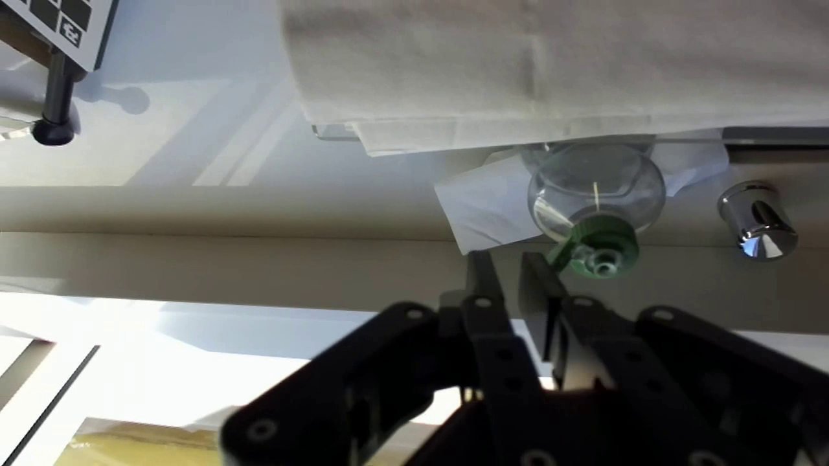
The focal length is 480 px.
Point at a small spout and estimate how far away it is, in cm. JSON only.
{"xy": [605, 265], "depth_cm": 20.6}
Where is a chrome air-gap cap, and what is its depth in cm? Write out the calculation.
Pixel: (758, 220)
Opposite edges: (738, 183), (775, 259)
Apparent span = √((775 − 738)² + (259 − 183)²) = 85 px
Physical span ≈ 7.0 cm
Distance = focal length × physical span / apparent span = 480 × 7.0 / 85 = 39.5 cm
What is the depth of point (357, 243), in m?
0.541
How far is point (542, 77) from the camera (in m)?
0.192
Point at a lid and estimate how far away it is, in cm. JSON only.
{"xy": [561, 255], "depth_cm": 21.8}
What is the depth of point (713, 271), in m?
0.455
